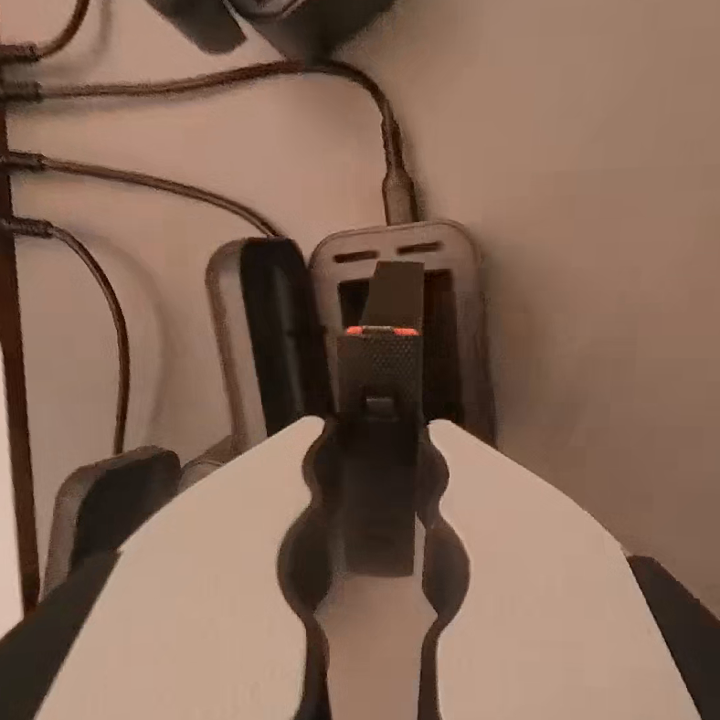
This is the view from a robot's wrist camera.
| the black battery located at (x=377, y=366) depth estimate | 13 cm |
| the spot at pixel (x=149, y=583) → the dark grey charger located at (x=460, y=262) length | 14 cm |
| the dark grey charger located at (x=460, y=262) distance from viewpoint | 20 cm |
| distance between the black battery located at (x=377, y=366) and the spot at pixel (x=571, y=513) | 5 cm |
